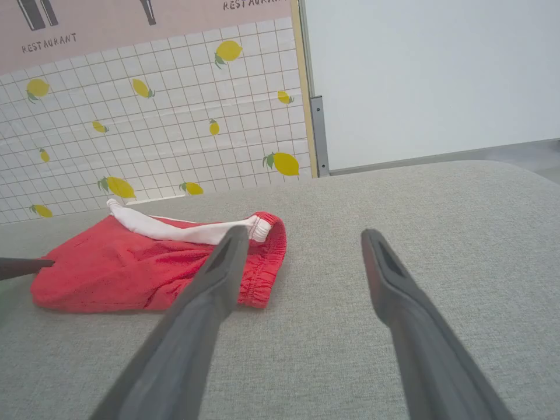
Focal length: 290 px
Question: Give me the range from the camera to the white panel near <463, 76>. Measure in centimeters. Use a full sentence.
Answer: The camera sees the white panel near <463, 76> at a depth of 92.4 cm.

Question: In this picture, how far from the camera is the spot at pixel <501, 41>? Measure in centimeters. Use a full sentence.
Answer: The spot at pixel <501, 41> is at a depth of 86.8 cm.

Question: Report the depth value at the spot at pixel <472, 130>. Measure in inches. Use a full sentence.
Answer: The estimated depth of the spot at pixel <472, 130> from the camera is 40.1 in.

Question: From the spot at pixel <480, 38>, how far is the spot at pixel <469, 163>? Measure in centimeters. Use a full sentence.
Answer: Measured point to point, the spot at pixel <480, 38> and the spot at pixel <469, 163> are 73.3 cm apart.

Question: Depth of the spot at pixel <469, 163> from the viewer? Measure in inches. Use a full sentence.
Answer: The distance from the camera to the spot at pixel <469, 163> is 16.9 in.

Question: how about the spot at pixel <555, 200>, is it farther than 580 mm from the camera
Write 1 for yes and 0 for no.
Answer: 0

